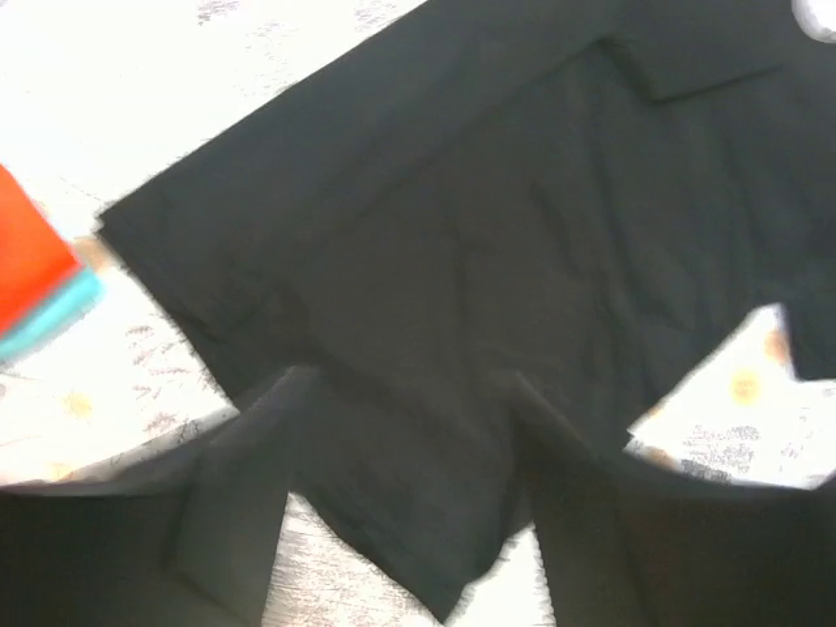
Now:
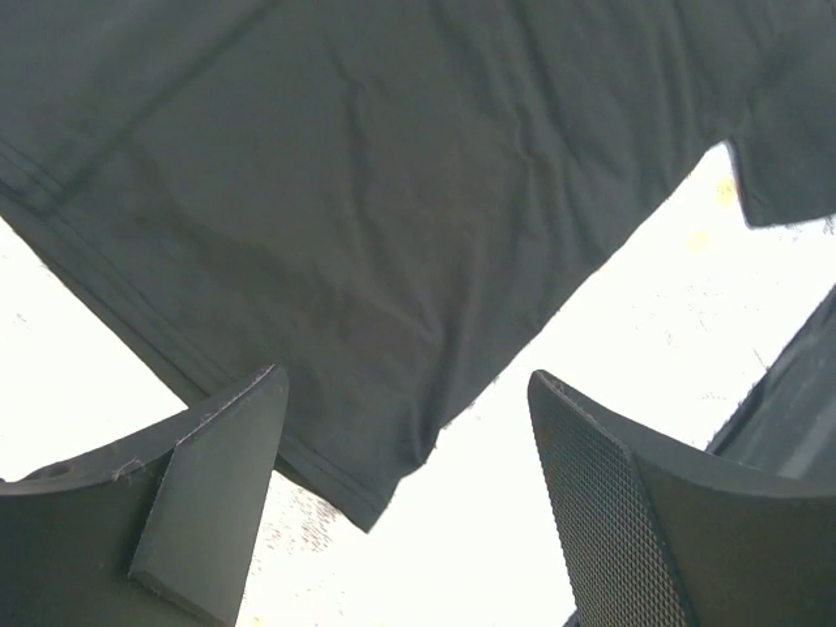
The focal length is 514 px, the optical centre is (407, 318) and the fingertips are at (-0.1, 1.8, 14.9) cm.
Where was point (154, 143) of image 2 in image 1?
[305, 288]
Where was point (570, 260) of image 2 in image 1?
[629, 402]
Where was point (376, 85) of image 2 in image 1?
[483, 246]
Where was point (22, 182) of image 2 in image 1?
[208, 316]
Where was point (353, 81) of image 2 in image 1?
[463, 242]
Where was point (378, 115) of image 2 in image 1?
[481, 270]
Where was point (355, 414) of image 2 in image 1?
[441, 520]
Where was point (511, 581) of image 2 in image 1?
out of view
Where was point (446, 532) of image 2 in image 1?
out of view
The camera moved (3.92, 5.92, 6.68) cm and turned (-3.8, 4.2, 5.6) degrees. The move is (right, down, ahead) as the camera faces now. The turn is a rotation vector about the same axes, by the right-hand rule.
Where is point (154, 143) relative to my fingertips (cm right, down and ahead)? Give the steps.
In image 1: (305, 288)
Lens distortion: small
With the camera's turn undone = (305, 288) rotated by (3.8, -4.2, -5.6) degrees = (260, 265)
Shift in y = 265 - 143 = 122 px
Pixels from centre = 265 - 318 = -53 px
Depth = (focal length * move down - pixels from centre * move ahead) / shift = (514 * 5.92 - (-53) * 6.68) / 122 = (3042.88 - (-354.04)) / 122 = 3396.92 / 122 = 27.8 cm
Right of the camera: about -13.8 cm
Down from the camera: about -9.6 cm
Offset = (right, down, depth) - fingertips = (-13.8, -9.6, 27.8) - (-0.1, 1.8, 14.9) = (-13.7, -11.4, 12.9) cm
Between the fingers? no
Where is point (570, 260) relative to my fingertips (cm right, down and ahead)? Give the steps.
In image 1: (629, 402)
Lens distortion: small
With the camera's turn undone = (629, 402) rotated by (3.8, -4.2, -5.6) degrees = (589, 346)
Shift in y = 346 - 260 = 86 px
Pixels from centre = 346 - 318 = 28 px
Depth = (focal length * move down - pixels from centre * move ahead) / shift = (514 * 5.92 - 28 * 6.68) / 86 = (3042.88 - 187.04) / 86 = 2855.84 / 86 = 33.2 cm
Right of the camera = (x - centre x) * depth / focal length = (570 - 407) * 33.2 / 514 = 10.5 cm
Down from the camera = (y - centre y) * depth / focal length = (260 - 318) * 33.2 / 514 = -3.7 cm
Offset = (right, down, depth) - fingertips = (10.5, -3.7, 33.2) - (-0.1, 1.8, 14.9) = (10.6, -5.5, 18.3) cm
Between the fingers? no
